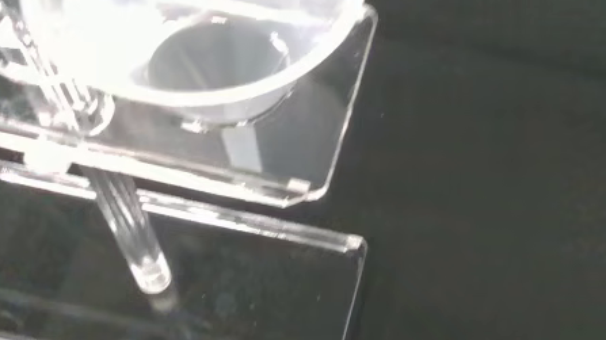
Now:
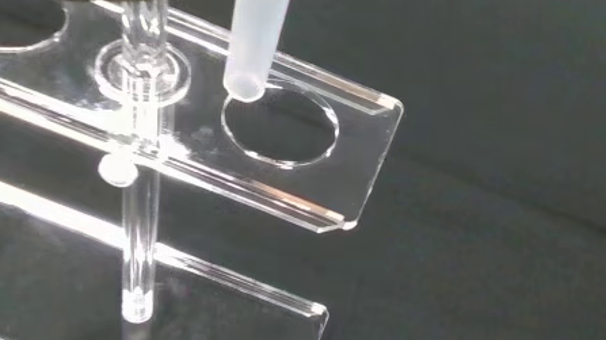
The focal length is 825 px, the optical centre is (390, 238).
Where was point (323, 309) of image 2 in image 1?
[360, 240]
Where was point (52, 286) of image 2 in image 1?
[60, 264]
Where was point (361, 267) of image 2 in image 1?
[399, 184]
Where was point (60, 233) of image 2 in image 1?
[60, 201]
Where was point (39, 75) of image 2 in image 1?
out of view
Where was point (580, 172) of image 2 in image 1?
out of view
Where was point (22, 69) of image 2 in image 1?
out of view
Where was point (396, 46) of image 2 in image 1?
out of view
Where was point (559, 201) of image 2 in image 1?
out of view
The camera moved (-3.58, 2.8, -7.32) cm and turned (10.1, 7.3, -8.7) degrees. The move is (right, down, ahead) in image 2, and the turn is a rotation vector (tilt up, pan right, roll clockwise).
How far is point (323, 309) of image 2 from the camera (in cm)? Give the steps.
In image 1: (360, 240)
Lens distortion: small
Corrected for the turn = (360, 240) rotated by (-10.1, -7.3, 8.7) degrees = (241, 375)
Disparity in x = 241 - 323 = -82 px
Pixels from centre = 241 - 390 = -149 px
Depth = (focal length · move right - pixels from centre · move ahead) / disparity = (825 · (-3.58) - (-149) · (-7.32)) / (-82) = (-2953.5 - 1090.68) / (-82) = -4044.18 / (-82) = 49.3 cm
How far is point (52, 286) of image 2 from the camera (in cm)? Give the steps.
In image 1: (60, 264)
Lens distortion: small
Corrected for the turn = (60, 264) rotated by (-10.1, -7.3, 8.7) degrees = (-88, 355)
Disparity in x = -88 - 52 = -140 px
Pixels from centre = -88 - 390 = -478 px
Depth = (focal length · move right - pixels from centre · move ahead) / disparity = (825 · (-3.58) - (-478) · (-7.32)) / (-140) = (-2953.5 - 3498.96) / (-140) = -6452.46 / (-140) = 46.1 cm
